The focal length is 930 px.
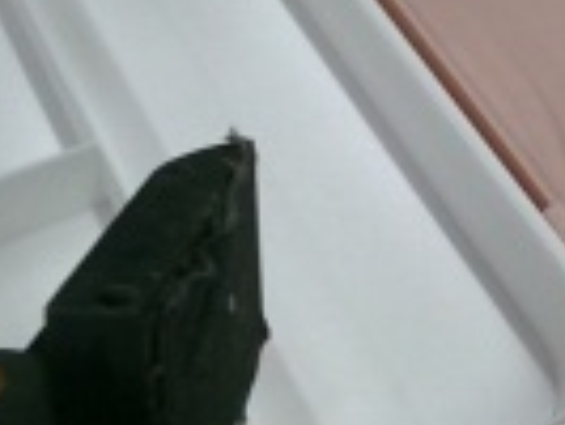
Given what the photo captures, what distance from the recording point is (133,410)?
0.072 m

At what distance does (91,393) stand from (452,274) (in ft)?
0.522

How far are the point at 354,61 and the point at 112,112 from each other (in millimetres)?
65

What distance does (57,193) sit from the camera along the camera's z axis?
227mm

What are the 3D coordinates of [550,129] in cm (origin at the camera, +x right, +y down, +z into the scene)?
(8.1, -2.5, 27.0)

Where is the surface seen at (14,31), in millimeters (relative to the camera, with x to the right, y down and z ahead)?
(-72, -50, 263)

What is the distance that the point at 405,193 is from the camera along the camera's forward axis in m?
0.234

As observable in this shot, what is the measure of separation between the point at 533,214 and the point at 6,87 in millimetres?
140

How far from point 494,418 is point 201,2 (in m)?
0.144

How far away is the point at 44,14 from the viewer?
26.7 cm

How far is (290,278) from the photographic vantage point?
0.730 ft

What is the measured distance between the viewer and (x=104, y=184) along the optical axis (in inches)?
9.11

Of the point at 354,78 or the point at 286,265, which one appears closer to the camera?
the point at 286,265

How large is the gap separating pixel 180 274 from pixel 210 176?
0.68 inches

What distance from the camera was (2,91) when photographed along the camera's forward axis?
25.2 cm

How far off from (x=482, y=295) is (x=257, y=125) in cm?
7.4

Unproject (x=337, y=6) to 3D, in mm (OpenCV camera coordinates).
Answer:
(15, -56, 248)

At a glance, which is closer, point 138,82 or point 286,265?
point 286,265

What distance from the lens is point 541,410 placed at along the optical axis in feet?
0.661

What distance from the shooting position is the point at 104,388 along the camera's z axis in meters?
0.072
